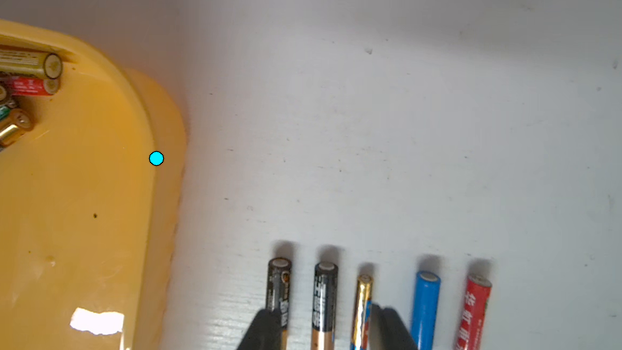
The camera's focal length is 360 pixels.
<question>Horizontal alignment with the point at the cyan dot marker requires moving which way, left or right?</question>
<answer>The point at the cyan dot marker lies to the gripper's left.</answer>
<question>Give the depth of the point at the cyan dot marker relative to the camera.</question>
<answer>The estimated depth of the point at the cyan dot marker from the camera is 148 millimeters.</answer>
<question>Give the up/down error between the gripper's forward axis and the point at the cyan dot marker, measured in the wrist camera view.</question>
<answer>The TCP, moving up or down in the tool frame to center on the point at the cyan dot marker, needs to go 9 millimeters up.</answer>
